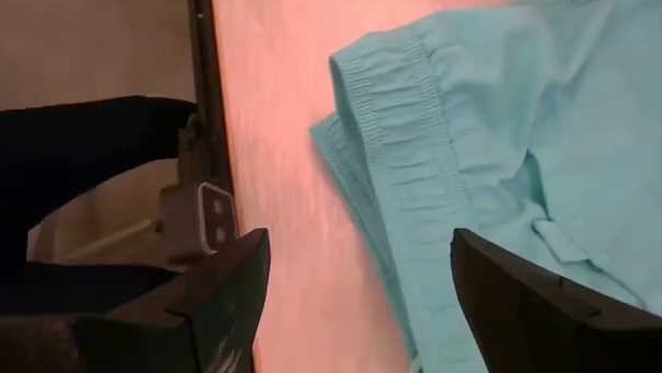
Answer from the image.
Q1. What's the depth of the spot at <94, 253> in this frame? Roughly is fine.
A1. About 42 inches.

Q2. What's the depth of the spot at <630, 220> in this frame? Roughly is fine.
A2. About 9 inches.

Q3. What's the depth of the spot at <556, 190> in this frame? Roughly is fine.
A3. About 9 inches.

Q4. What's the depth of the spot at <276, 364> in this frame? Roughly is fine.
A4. About 9 inches.

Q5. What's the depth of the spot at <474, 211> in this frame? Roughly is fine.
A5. About 9 inches.

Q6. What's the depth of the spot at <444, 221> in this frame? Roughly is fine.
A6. About 9 inches.

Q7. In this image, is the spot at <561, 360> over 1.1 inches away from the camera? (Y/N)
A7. Y.

